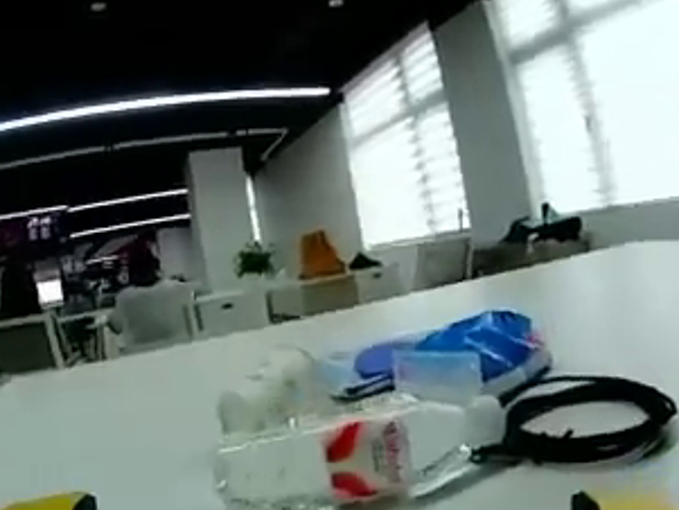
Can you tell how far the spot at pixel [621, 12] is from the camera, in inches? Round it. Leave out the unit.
83
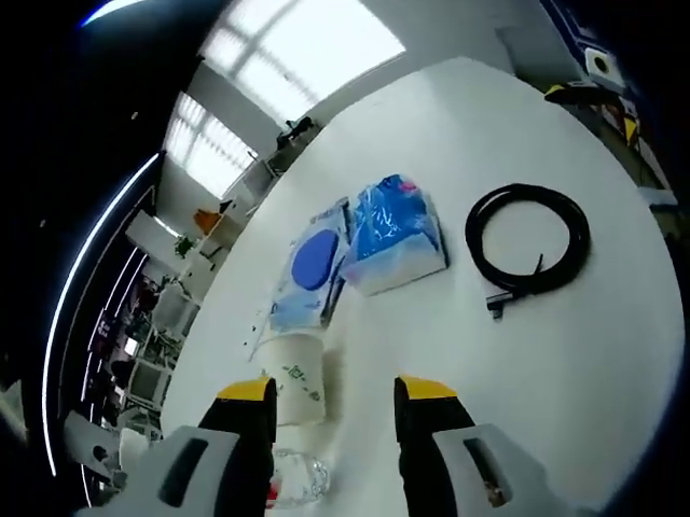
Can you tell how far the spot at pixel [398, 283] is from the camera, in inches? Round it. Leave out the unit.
9
